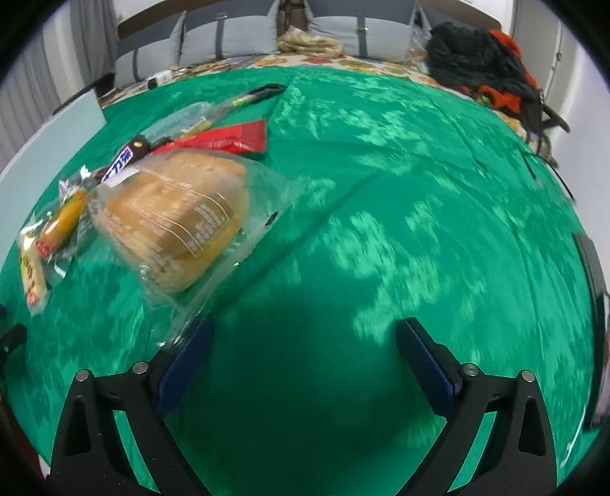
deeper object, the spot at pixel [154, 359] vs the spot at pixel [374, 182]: The spot at pixel [374, 182]
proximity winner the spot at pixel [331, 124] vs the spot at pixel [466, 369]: The spot at pixel [466, 369]
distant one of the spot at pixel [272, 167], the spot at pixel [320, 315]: The spot at pixel [272, 167]
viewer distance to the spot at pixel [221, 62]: 809 mm
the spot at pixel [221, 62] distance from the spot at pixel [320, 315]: 1241 mm
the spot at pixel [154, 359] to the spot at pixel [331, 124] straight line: 253 mm
